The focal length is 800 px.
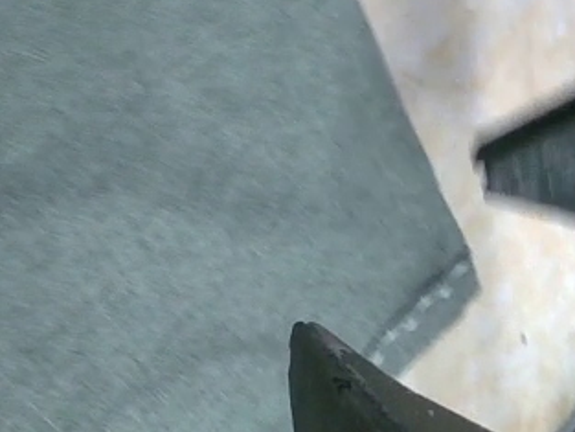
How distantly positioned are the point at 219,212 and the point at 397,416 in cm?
19.3

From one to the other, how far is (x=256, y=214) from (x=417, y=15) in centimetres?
12.7

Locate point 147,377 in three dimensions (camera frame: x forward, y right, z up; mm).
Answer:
(272, -49, -56)

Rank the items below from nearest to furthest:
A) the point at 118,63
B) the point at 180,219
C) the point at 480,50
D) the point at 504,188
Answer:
the point at 118,63 → the point at 180,219 → the point at 504,188 → the point at 480,50

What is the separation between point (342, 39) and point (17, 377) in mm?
183

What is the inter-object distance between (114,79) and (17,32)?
0.04m

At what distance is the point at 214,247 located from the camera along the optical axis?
0.952ft

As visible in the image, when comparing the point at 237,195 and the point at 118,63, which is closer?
the point at 118,63

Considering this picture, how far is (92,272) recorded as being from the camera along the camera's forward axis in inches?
9.84

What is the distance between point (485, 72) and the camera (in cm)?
41.5

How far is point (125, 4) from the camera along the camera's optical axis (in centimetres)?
24.9

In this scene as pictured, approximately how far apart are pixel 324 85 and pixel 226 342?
0.11 meters

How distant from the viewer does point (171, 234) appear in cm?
27.4

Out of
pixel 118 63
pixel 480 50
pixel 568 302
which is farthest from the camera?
pixel 568 302

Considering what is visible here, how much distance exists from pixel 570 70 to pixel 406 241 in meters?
0.17

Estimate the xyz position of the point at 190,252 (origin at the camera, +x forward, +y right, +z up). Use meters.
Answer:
(0.281, -0.035, -0.013)

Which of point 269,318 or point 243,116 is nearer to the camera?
point 243,116

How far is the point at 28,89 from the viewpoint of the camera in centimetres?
22.5

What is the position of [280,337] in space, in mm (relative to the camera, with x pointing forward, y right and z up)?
(324, -4, -49)

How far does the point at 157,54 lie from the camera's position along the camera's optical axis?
10.26 inches

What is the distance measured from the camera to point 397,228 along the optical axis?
372 millimetres

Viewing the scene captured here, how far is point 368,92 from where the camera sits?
1.115 ft

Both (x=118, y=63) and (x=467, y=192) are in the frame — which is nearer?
(x=118, y=63)
